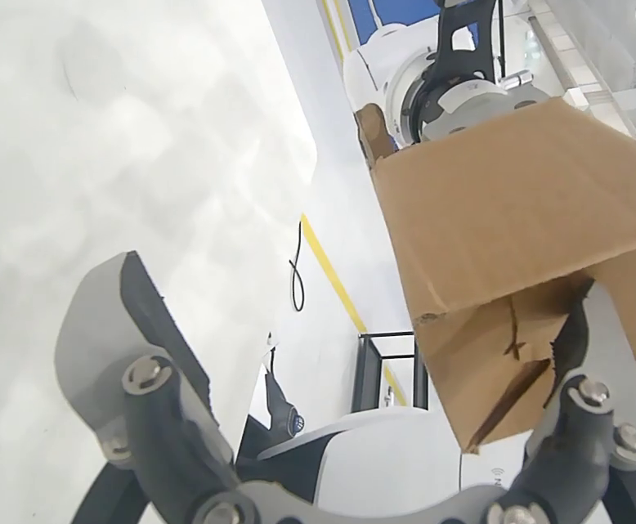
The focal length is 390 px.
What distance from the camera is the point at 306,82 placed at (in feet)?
7.43

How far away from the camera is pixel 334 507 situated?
1.514 feet

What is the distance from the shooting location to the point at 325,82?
8.342ft

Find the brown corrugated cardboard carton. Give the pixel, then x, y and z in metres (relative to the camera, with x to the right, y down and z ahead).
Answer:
(531, 217), at (0.057, -0.012, 0.098)

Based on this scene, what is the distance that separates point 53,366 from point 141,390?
193mm

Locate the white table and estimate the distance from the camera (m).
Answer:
(39,69), 0.240 m

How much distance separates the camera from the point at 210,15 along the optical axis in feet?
1.32

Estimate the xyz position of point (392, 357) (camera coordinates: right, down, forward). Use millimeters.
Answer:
(536, 691, 2781)

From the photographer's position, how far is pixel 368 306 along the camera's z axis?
110.27 inches

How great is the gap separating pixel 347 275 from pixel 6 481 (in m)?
2.31

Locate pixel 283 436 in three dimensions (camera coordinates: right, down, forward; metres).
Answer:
(-0.077, 0.388, 0.882)

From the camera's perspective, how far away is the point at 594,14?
5.10 meters

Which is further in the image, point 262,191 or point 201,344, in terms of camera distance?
point 262,191

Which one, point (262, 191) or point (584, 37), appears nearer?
point (262, 191)

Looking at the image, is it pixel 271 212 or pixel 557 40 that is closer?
pixel 271 212

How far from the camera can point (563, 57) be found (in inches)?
208.84

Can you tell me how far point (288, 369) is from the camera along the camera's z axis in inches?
67.24

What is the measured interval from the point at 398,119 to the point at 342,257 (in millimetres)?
2211

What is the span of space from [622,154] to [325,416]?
2.09 metres
